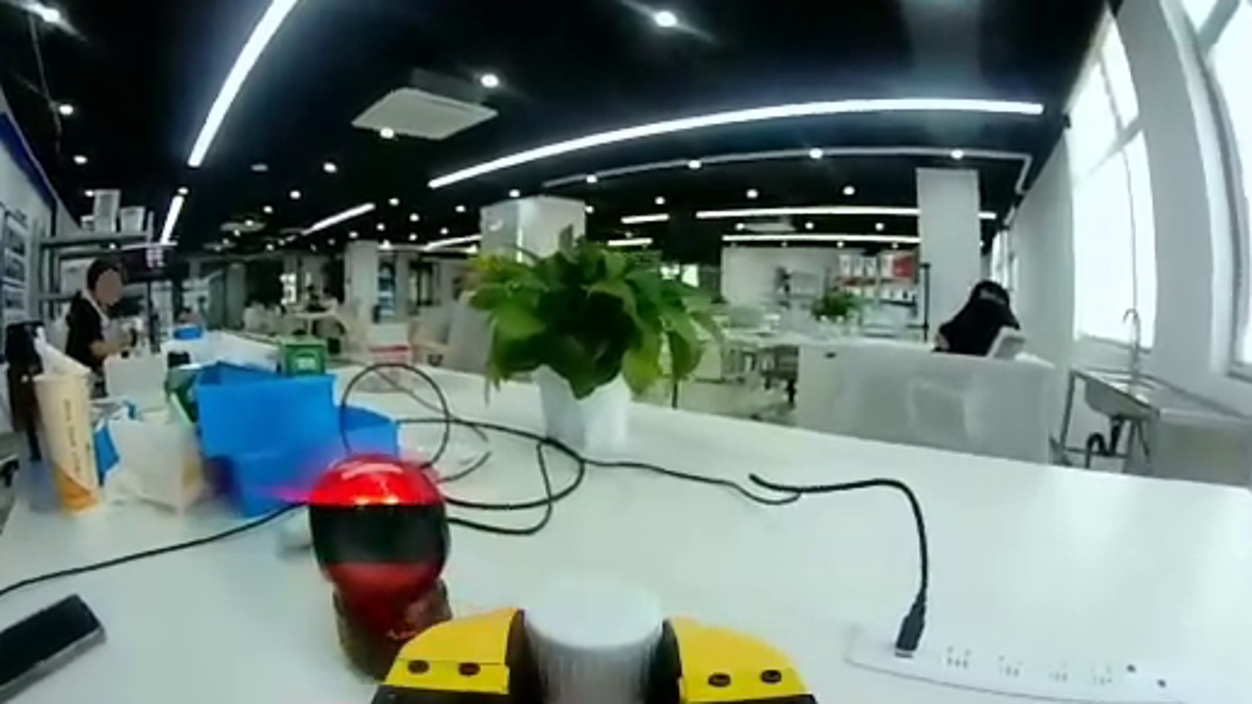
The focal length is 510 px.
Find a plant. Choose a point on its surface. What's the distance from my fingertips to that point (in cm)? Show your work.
Where the fingertips would meet: at (651, 577), depth: about 12.8 cm
Plant: at (590, 311), depth: about 67.1 cm
Ahead = object depth - fingertip depth = 67.1 - 12.8 = 54.3 cm
Right of the fingertips: about -3.5 cm
Down from the fingertips: about -12.9 cm
Total distance = sqrt(ahead^2 + right^2 + down^2) = sqrt(54.3^2 + (-3.5)^2 + (-12.9)^2) = 55.9 cm
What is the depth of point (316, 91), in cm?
327.6
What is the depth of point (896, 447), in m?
0.74
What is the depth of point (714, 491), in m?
0.60
